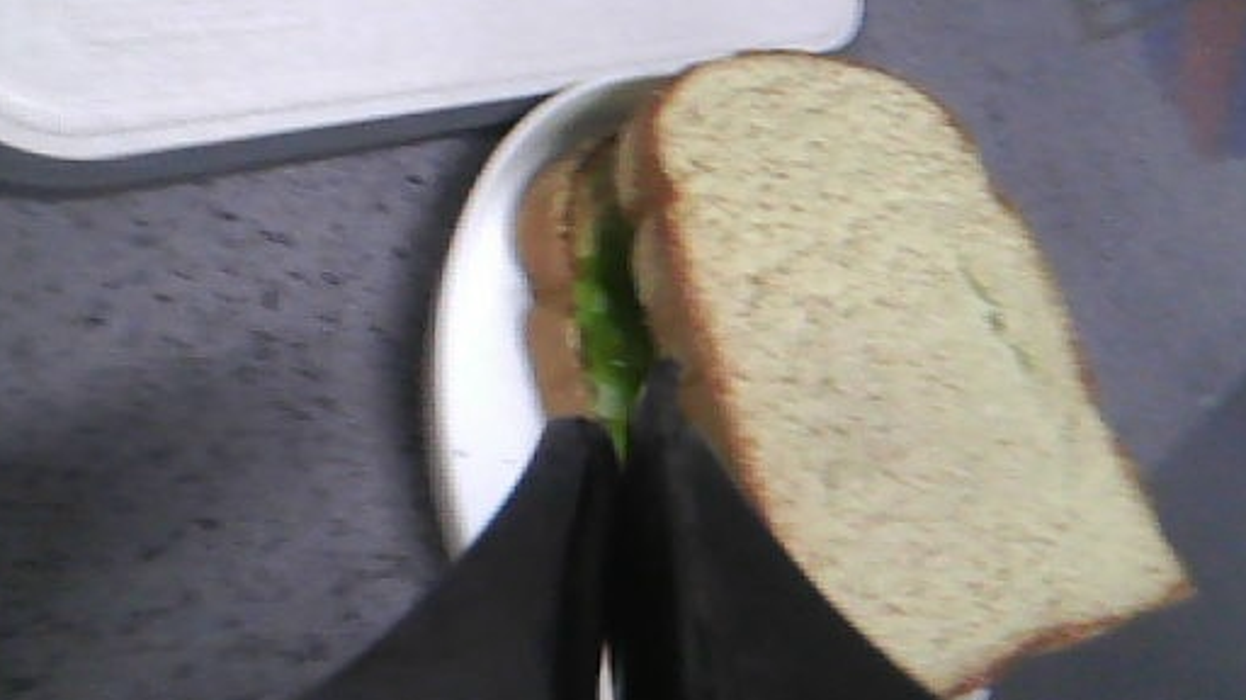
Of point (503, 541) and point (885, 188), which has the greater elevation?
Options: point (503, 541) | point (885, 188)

point (503, 541)

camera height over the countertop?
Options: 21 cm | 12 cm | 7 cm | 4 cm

21 cm

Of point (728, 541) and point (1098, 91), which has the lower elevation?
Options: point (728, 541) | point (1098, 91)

point (1098, 91)

